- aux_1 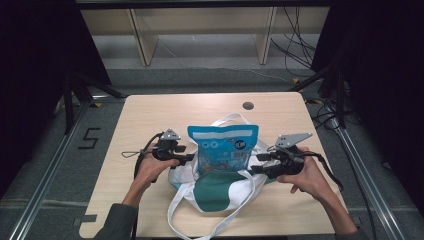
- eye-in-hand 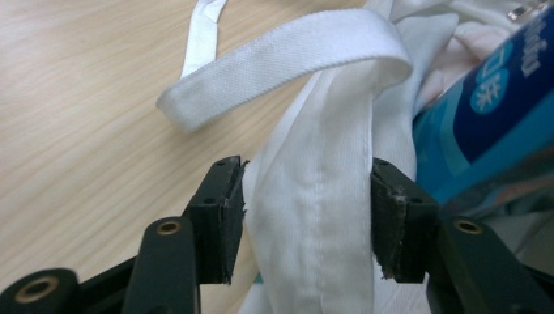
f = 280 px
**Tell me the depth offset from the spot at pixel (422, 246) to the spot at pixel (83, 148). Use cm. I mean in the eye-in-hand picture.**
~11.2 cm

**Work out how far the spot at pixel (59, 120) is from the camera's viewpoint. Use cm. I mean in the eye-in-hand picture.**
~19.1 cm

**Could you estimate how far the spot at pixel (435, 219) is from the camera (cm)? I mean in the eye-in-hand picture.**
~7.0 cm

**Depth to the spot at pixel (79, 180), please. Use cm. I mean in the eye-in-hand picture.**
~17.2 cm

